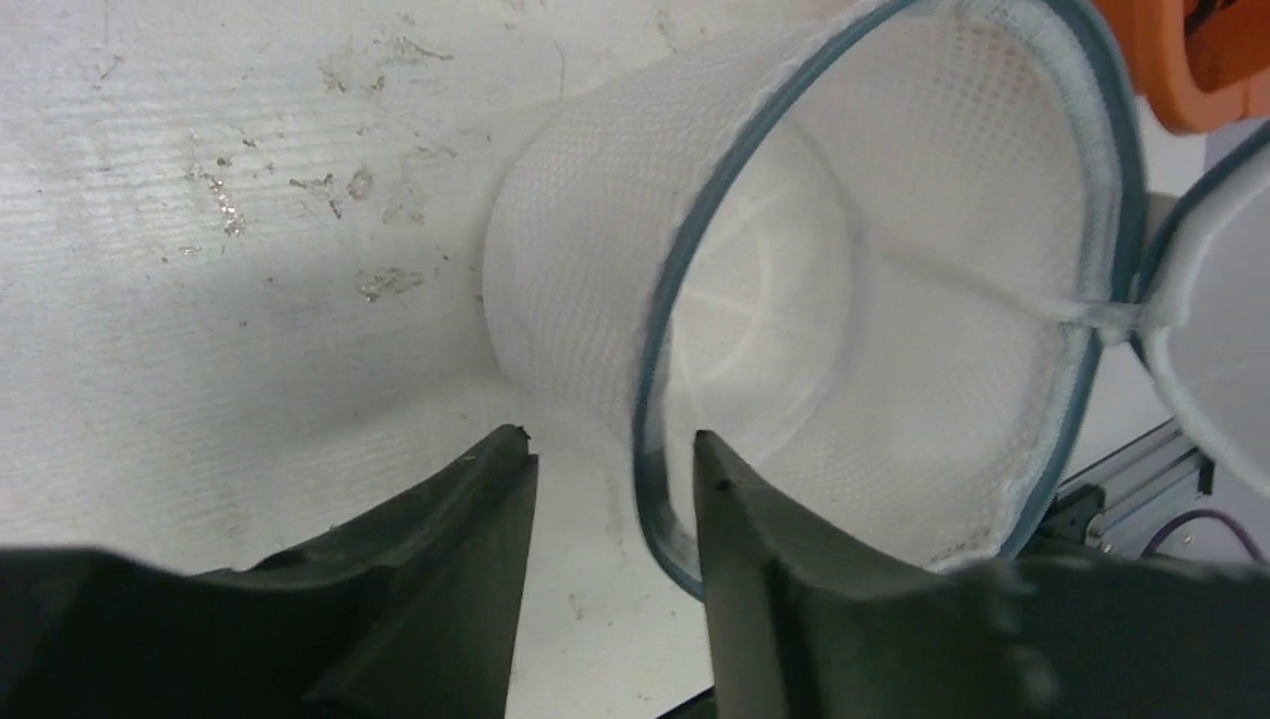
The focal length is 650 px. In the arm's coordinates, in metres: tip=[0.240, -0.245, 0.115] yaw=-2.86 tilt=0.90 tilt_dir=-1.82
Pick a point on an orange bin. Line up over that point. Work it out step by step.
Orange bin: at (1170, 33)
Spot straight below the gripper: (609, 441)
Error right in the picture ~ 0.240 m
Error up in the picture ~ 0.131 m
Picture right, in the arm's axes = (cos(yaw), sin(yaw)) = (cos(-2.86), sin(-2.86)) = (-0.961, -0.278)
Picture up, in the arm's axes = (-sin(yaw), cos(yaw)) = (0.278, -0.961)
Move = error right * picture right + error up * picture up = 0.240 * (-0.961, -0.278) + 0.131 * (0.278, -0.961) = (-0.194, -0.193) m
New position = tip + move = (0.240, -0.245) + (-0.194, -0.193) = (0.046, -0.438) m
Distance to move = sqrt((-0.194)**2 + (-0.193)**2) = 0.274 m
Lined up already (within 0.02 m)? 0.274 >= 0.02, so no
